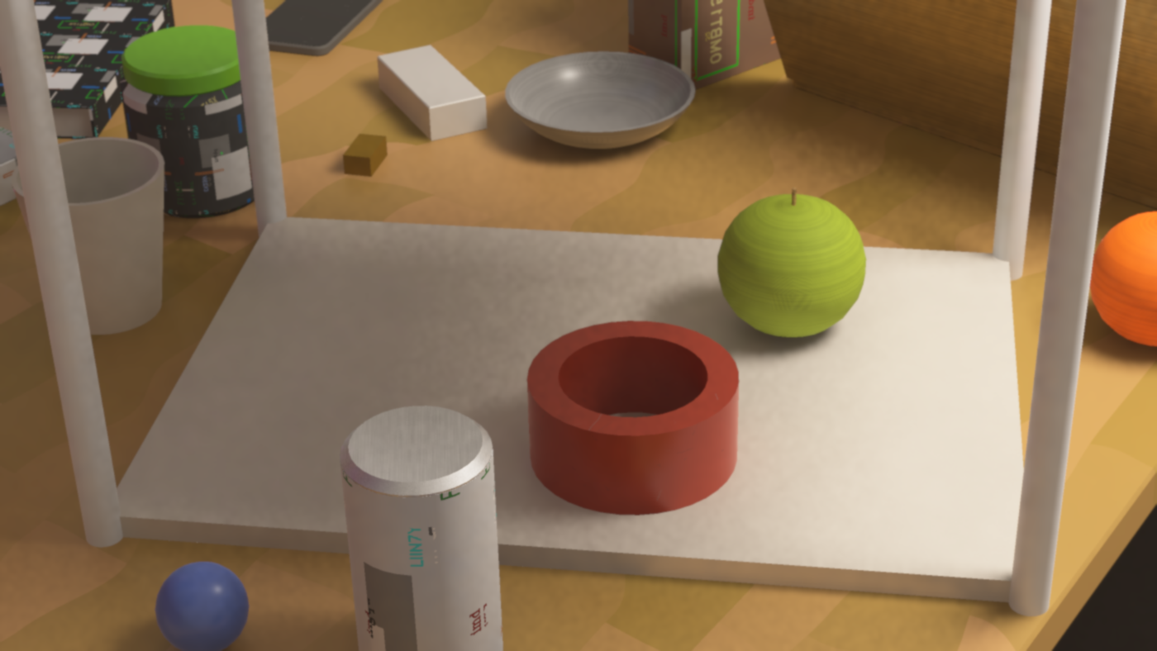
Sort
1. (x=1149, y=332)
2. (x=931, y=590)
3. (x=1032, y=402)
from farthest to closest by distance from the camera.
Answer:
(x=1149, y=332)
(x=931, y=590)
(x=1032, y=402)

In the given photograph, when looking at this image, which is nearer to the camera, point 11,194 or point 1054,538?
point 1054,538

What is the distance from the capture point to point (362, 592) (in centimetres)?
90.2

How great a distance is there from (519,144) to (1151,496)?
20.50 inches

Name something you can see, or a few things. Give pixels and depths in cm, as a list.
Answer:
- block [364, 154]: 136.4 cm
- cup [114, 227]: 115.9 cm

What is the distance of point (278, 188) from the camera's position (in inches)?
50.36

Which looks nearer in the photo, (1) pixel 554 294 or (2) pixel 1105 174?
(1) pixel 554 294

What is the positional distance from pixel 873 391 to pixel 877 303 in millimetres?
93

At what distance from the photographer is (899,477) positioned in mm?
1041

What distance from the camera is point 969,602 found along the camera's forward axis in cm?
97.6

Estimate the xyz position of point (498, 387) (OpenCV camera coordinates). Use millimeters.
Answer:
(-44, 34, 1121)

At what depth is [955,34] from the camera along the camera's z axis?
1305 millimetres

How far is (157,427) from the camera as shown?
1095 millimetres

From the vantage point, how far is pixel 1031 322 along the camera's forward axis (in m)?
1.192

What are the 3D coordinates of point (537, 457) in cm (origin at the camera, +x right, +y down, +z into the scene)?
(-2.1, 6.7, 104.0)

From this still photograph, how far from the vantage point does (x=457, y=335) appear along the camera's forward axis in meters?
1.168

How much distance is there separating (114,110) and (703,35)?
42.3 cm

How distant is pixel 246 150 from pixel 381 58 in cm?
19.1
